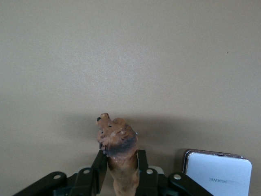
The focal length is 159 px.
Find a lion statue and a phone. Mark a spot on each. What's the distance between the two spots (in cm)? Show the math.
Lion statue: pixel (118, 139), depth ≈ 12.8 cm
Phone: pixel (218, 175), depth ≈ 19.0 cm
Difference in the image plane ≈ 13.0 cm
Depth difference = 19.0 − 12.8 = 6.2 cm
Distance = √(difference in the image plane² + depth difference²) = √(13.0² + 6.2²) = 14.4 cm
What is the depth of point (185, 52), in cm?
19.4
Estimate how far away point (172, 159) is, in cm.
19.8
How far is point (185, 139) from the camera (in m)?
0.20
